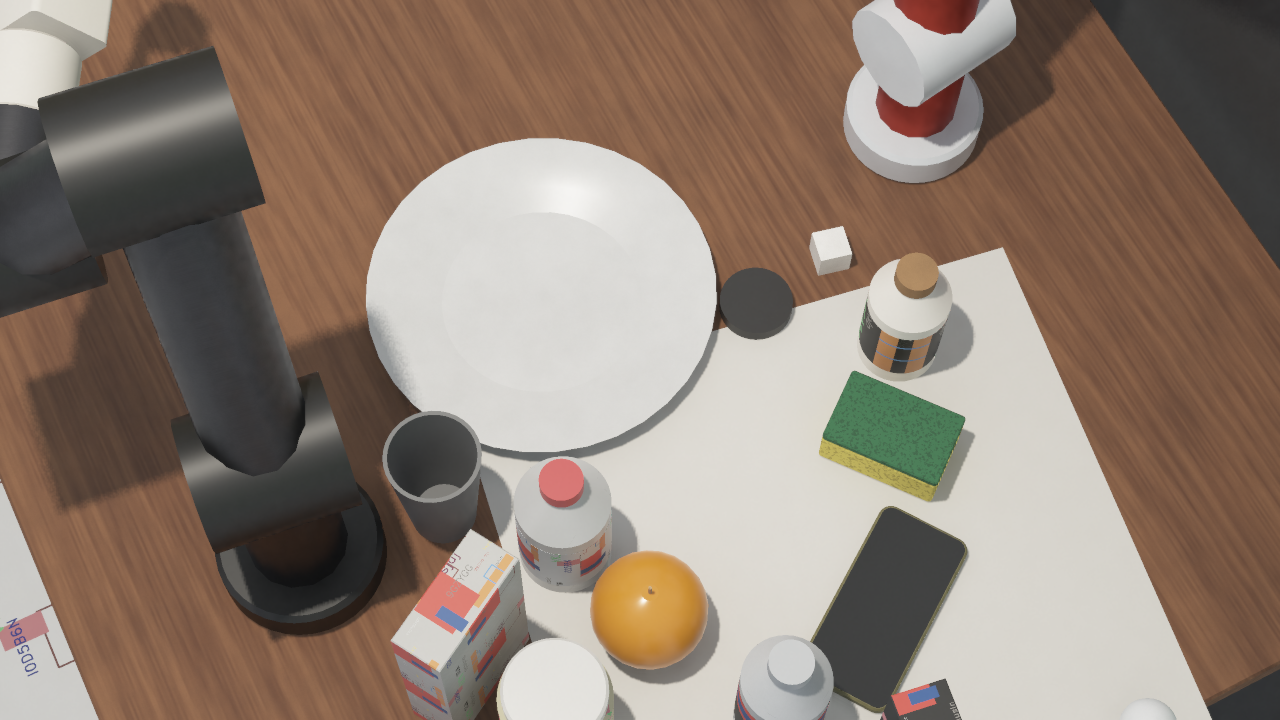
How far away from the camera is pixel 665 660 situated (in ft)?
4.781

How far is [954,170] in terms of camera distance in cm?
166.7

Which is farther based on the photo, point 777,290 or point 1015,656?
point 777,290

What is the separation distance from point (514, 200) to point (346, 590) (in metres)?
0.344

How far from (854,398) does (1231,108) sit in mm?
415

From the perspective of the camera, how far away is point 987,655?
1508 mm

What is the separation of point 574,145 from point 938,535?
41.3 centimetres

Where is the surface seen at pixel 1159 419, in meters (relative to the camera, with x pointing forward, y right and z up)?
(1.586, 0.387, -0.044)

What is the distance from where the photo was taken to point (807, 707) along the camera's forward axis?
138.5cm

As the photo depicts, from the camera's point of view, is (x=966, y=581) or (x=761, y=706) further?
(x=966, y=581)

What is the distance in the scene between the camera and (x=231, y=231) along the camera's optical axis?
1195mm

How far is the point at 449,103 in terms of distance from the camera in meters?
1.694

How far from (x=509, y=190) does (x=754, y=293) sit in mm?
208

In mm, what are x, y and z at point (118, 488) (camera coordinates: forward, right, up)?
(1555, -380, -94)

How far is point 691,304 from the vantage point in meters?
1.603

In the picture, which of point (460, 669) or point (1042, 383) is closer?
point (460, 669)

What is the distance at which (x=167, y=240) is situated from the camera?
46.01 inches
